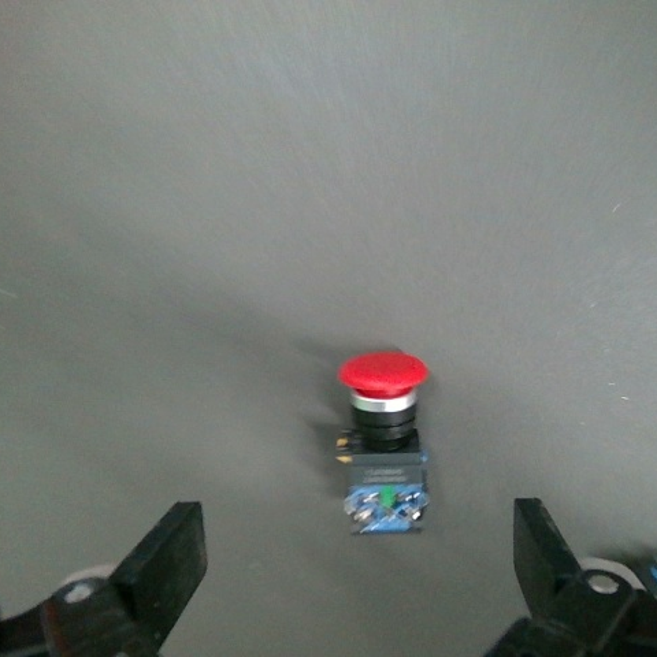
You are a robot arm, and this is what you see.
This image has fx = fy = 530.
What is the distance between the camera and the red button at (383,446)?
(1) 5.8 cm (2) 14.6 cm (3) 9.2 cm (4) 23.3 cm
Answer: 4
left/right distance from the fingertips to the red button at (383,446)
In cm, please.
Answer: 0.6 cm to the right
